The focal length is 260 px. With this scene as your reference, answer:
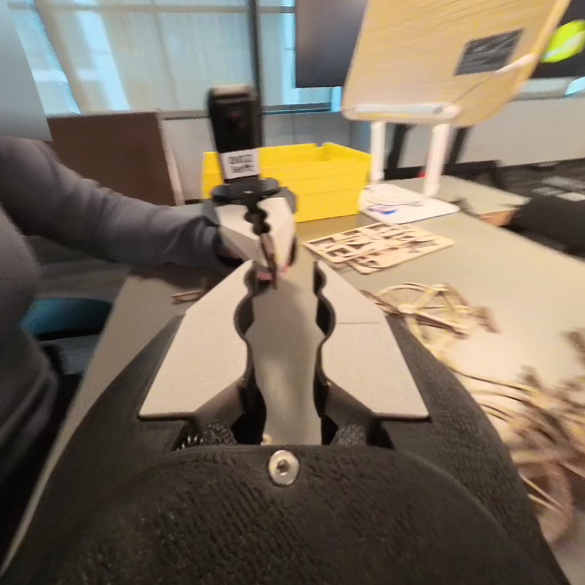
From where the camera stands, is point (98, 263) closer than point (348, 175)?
No

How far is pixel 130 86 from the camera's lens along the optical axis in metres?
2.133

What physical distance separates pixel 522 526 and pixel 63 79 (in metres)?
3.257

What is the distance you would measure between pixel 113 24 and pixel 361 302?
3067mm

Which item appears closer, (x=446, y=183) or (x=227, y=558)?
(x=227, y=558)

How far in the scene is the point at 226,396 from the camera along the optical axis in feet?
0.223

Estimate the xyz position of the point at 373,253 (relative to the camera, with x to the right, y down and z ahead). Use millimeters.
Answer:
(115, -55, 372)

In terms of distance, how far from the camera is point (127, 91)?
2.150 m

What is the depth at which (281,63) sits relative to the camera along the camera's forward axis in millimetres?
2253

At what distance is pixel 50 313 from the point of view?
15.63 inches

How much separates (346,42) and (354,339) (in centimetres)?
150.8

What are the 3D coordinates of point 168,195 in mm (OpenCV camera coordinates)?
(-1148, -896, 2349)

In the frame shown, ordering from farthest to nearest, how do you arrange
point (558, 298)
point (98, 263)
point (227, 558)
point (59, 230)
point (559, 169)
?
point (559, 169) > point (98, 263) > point (59, 230) > point (558, 298) > point (227, 558)

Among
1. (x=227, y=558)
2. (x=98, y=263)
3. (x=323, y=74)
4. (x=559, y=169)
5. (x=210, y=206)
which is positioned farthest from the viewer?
(x=559, y=169)

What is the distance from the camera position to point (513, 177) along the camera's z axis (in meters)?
3.084

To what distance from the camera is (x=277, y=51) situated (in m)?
2.207

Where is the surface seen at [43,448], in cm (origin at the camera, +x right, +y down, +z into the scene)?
(-22.6, 14.2, 23.3)

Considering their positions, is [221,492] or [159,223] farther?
[159,223]

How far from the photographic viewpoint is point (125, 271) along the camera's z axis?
1.624 meters

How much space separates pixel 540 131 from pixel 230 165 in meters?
4.618

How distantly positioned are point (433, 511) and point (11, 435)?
0.312 meters

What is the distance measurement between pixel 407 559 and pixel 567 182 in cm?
65.8

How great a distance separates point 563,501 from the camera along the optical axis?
0.142 m
